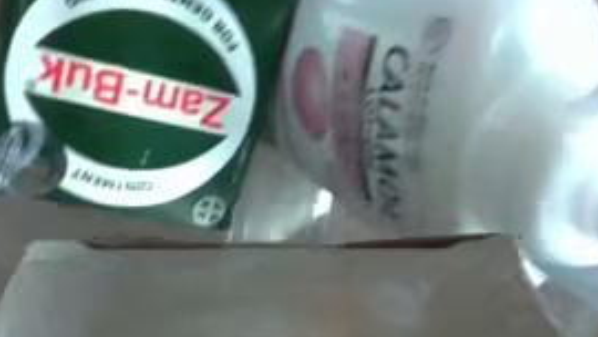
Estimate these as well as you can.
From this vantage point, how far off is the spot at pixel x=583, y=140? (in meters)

0.101 meters

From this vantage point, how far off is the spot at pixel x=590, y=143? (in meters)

0.100 meters

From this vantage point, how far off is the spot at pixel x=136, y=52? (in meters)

0.161 meters

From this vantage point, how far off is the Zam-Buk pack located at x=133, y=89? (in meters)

0.163 meters

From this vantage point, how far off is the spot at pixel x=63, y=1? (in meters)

0.154 meters

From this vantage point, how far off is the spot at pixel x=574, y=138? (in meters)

0.101 meters

